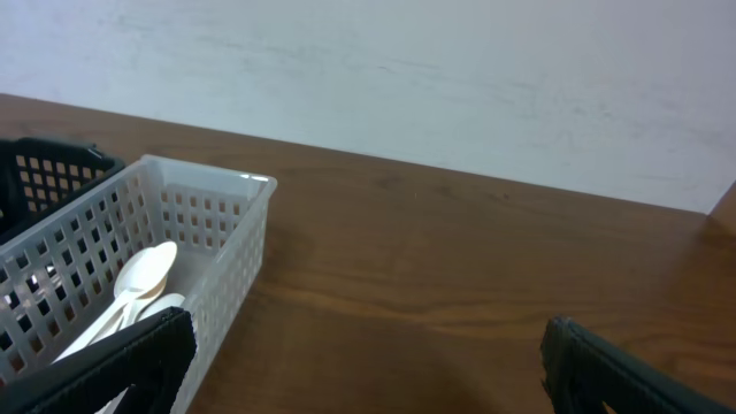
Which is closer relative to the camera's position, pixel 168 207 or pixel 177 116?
pixel 168 207

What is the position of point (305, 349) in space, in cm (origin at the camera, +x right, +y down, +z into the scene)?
(-4.6, 11.1, 28.8)

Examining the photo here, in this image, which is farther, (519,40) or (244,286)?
(519,40)

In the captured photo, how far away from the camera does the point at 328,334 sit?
303mm

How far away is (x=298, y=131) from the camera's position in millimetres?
607

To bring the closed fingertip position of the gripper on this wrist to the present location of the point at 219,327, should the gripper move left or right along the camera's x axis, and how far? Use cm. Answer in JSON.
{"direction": "left", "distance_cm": 10.1}

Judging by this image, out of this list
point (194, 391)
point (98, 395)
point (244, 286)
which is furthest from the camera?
point (244, 286)

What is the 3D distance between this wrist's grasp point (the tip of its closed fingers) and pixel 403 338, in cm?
23.1

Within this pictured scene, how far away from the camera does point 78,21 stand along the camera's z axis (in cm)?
54.8

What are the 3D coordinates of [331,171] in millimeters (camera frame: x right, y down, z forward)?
(-48, -49, 548)

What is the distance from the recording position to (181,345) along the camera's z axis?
9.2 cm

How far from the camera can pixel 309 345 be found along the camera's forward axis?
0.952 ft

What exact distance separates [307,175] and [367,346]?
0.956 feet

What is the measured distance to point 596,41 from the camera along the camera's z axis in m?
0.505

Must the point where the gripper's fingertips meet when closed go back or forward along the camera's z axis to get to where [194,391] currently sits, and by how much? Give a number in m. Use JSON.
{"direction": "forward", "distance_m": 0.148}

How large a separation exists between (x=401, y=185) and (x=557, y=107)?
0.855 feet

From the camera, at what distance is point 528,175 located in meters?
0.613

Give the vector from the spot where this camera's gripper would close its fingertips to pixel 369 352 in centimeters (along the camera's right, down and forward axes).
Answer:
(0.4, 8.1, 19.8)

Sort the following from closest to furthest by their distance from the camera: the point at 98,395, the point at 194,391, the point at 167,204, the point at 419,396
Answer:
the point at 98,395 → the point at 194,391 → the point at 419,396 → the point at 167,204

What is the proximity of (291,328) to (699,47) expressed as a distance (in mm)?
629

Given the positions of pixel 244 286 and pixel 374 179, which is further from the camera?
pixel 374 179

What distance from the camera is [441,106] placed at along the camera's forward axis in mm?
567

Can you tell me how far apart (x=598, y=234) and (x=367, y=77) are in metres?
0.394

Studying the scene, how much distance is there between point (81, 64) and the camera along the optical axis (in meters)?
0.582

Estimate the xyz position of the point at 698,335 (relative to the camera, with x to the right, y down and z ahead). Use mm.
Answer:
(329, 128, 365)

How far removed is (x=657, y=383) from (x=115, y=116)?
2.376 feet

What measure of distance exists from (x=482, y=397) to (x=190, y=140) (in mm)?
517
